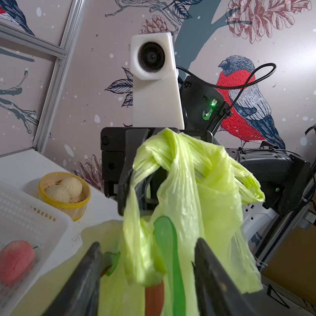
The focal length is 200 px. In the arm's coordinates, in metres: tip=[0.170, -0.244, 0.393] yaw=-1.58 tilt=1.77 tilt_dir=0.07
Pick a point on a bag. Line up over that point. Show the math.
Bag: at (193, 196)
Where the gripper would land: (145, 248)
Error right in the image ≈ 0.020 m
Error up in the image ≈ 0.020 m
Image right, in the arm's axes = (cos(yaw), sin(yaw)) = (cos(-1.58), sin(-1.58)) = (-0.009, -1.000)
Image up, in the arm's axes = (-sin(yaw), cos(yaw)) = (1.000, -0.009)
Move = error right × image right + error up × image up = 0.020 × (-0.009, -1.000) + 0.020 × (1.000, -0.009) = (0.020, -0.020) m
Target = tip + move = (0.170, -0.244) + (0.020, -0.020) = (0.190, -0.264) m
Length of the move = √(0.020² + (-0.020)²) = 0.028 m
Lined up before moving (within 0.02 m)? 0.028 ≥ 0.02, so no
